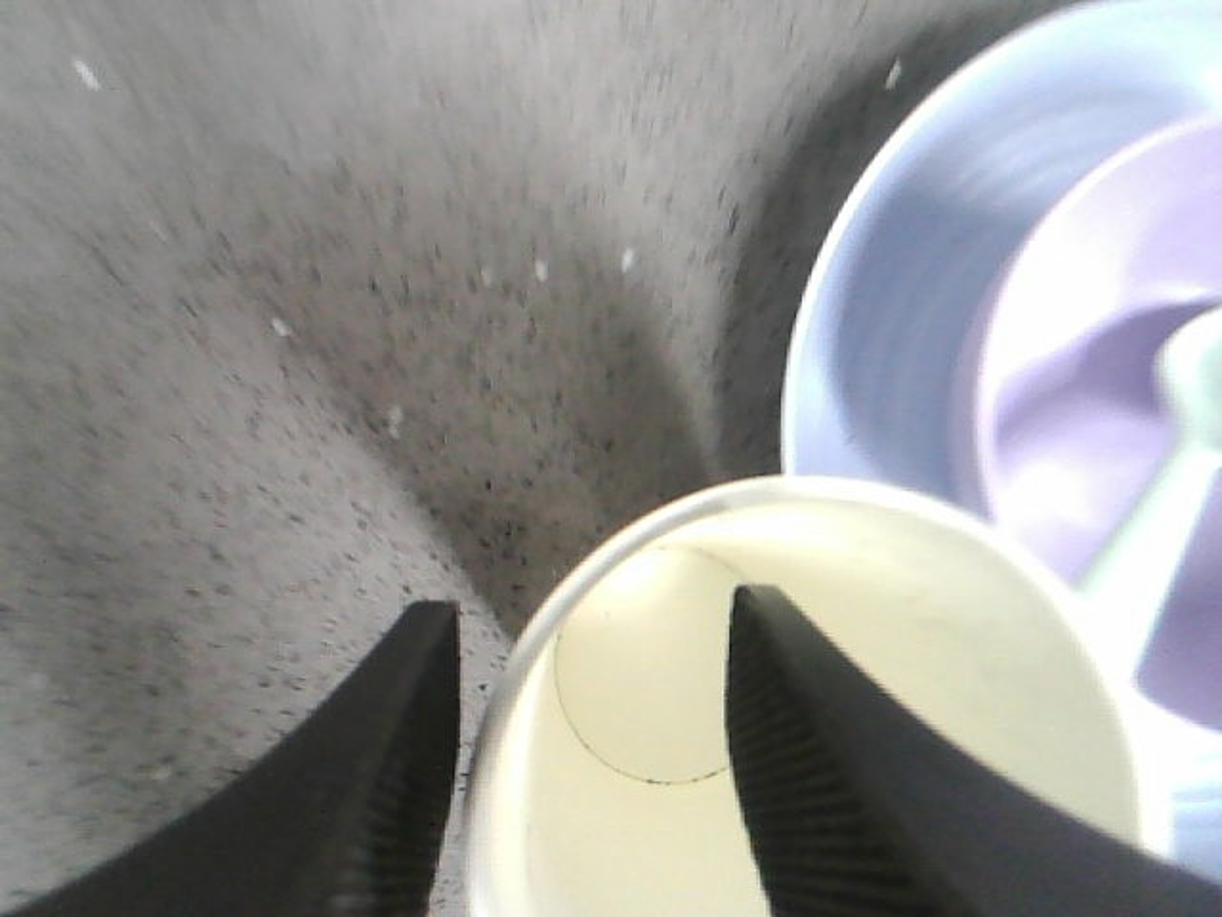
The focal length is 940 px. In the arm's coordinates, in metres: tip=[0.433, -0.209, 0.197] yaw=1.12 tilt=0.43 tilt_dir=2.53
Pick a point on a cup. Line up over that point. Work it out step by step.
Cup: pixel (600, 803)
Spot straight below the gripper: (546, 559)
Error right in the picture ~ 0.012 m
Error up in the picture ~ -0.053 m
Picture right, in the arm's axes = (cos(yaw), sin(yaw)) = (cos(1.12), sin(1.12)) = (0.436, 0.900)
Picture up, in the arm's axes = (-sin(yaw), cos(yaw)) = (-0.900, 0.436)
Move = error right * picture right + error up * picture up = 0.012 * (0.436, 0.900) + (-0.053) * (-0.900, 0.436) = (0.053, -0.012) m
Goal = tip + move = (0.433, -0.209) + (0.053, -0.012) = (0.486, -0.221) m
Distance to move = sqrt(0.053**2 + (-0.012)**2) = 0.054 m
Lined up already (within 0.02 m)? 0.054 >= 0.02, so no
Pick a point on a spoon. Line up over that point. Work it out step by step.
Spoon: pixel (1131, 577)
Spot straight below the gripper: (546, 559)
Error right in the picture ~ 0.113 m
Error up in the picture ~ 0.003 m
Picture right, in the arm's axes = (cos(yaw), sin(yaw)) = (cos(1.12), sin(1.12)) = (0.436, 0.900)
Picture up, in the arm's axes = (-sin(yaw), cos(yaw)) = (-0.900, 0.436)
Move = error right * picture right + error up * picture up = 0.113 * (0.436, 0.900) + 0.003 * (-0.900, 0.436) = (0.047, 0.103) m
Goal = tip + move = (0.433, -0.209) + (0.047, 0.103) = (0.480, -0.106) m
Distance to move = sqrt(0.047**2 + 0.103**2) = 0.113 m
Lined up already (within 0.02 m)? 0.113 >= 0.02, so no
